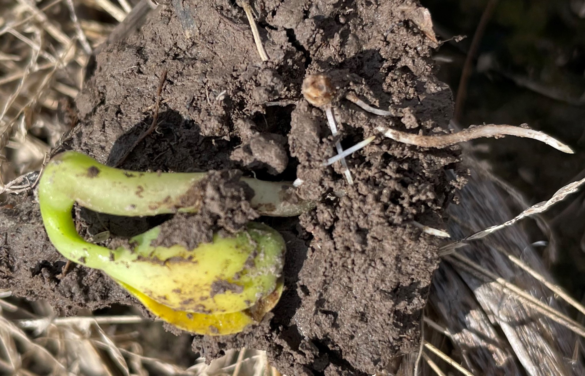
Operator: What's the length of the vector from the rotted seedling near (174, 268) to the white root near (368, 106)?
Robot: Approx. 2.2cm.
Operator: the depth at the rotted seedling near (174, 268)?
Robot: Approx. 4.9cm.
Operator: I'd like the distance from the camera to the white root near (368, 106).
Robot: Approx. 5.2cm.
